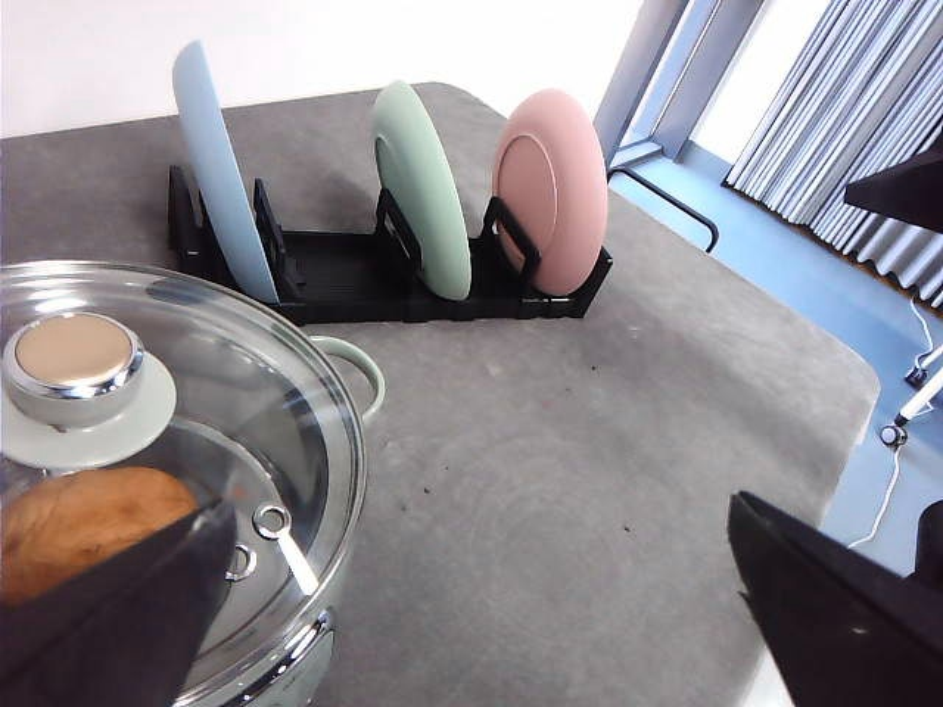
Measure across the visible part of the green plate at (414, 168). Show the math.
Actual size ≈ 19.4 cm
Endpoints: (384, 89), (460, 300)
Size in the image = √((460 − 384)² + (300 − 89)²) = 224 px
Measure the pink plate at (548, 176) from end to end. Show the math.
Actual size ≈ 17.3 cm
Endpoints: (519, 106), (591, 268)
Size in the image = √((591 − 519)² + (268 − 106)²) = 177 px
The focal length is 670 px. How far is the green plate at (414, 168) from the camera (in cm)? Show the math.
Depth = focal length × actual size / size in the image = 670 × 19.4 / 224 = 58.0 cm
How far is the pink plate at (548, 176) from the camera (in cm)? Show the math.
Depth = focal length × actual size / size in the image = 670 × 17.3 / 177 = 65.5 cm
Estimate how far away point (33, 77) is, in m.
0.637
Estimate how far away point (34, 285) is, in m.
0.347
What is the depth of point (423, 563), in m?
0.458
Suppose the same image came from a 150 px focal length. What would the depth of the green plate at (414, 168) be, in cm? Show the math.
Depth = focal length × actual size / size in the image = 150 × 19.4 / 224 = 13.0 cm
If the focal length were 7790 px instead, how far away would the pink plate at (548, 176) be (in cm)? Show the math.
Depth = focal length × actual size / size in the image = 7790 × 17.3 / 177 = 761.4 cm
